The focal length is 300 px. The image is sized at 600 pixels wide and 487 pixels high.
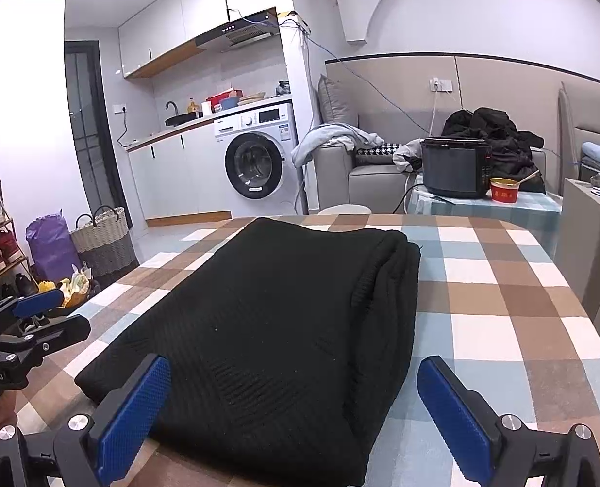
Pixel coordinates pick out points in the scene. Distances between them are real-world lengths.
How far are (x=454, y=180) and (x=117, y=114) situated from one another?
3478mm

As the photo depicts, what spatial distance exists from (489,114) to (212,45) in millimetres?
2624

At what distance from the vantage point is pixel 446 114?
2309 millimetres

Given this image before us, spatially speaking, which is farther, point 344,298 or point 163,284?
point 163,284

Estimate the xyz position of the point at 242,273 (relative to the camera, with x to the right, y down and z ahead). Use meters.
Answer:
(-0.071, 0.037, 0.364)

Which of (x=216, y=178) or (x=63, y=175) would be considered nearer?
(x=63, y=175)

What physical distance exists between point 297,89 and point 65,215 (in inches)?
76.16

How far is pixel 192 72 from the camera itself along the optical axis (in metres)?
2.906

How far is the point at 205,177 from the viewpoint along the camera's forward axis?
2.660 meters

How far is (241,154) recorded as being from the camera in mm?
2318

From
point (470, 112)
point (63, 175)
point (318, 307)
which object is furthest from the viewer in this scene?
point (470, 112)

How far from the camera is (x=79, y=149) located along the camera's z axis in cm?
244.0

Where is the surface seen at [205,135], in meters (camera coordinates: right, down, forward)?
(-0.850, -1.006, 2.485)

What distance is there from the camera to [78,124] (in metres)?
2.361

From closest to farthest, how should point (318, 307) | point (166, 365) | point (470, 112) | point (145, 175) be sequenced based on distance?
point (166, 365), point (318, 307), point (470, 112), point (145, 175)

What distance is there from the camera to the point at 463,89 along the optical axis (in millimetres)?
2205

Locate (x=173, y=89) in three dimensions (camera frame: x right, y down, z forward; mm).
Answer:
(-1526, -1949, 3061)

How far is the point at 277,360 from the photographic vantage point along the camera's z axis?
214 mm

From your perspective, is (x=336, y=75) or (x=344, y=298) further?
(x=336, y=75)

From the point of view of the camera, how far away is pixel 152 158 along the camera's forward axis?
112.34 inches

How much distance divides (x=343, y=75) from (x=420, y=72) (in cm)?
72.5

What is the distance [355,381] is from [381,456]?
59 millimetres

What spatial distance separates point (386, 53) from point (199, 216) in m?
2.435
